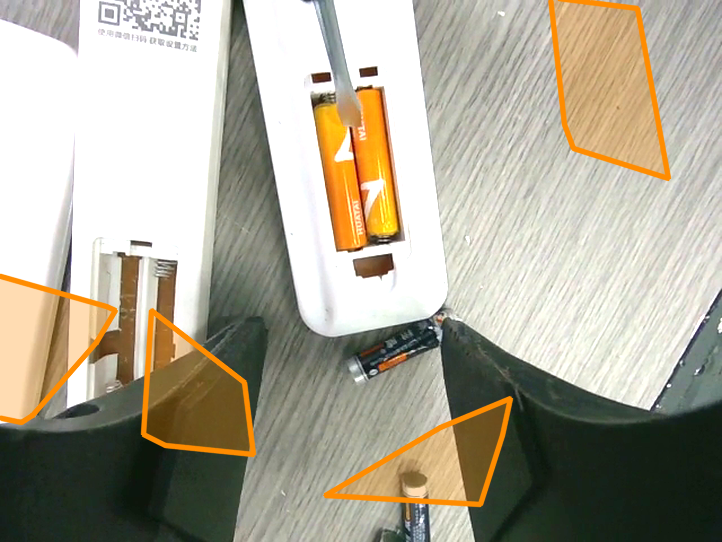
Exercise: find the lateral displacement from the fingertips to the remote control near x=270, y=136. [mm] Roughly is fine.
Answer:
23 to the left
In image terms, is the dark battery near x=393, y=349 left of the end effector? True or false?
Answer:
false
